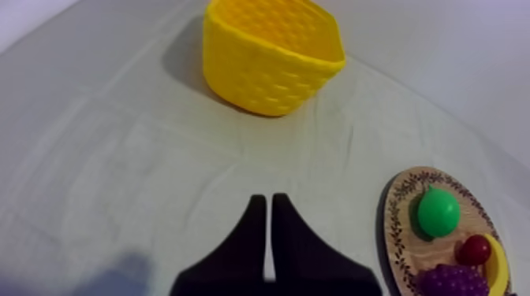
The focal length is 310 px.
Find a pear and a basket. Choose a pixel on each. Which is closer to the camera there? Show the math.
Pear: at (438, 213), depth ≈ 37.0 cm
Basket: at (273, 56), depth ≈ 33.6 cm
Depths: 33.6 < 37.0
Closer: basket
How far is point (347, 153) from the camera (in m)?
0.45
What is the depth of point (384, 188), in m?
0.43
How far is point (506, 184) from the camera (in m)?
0.59
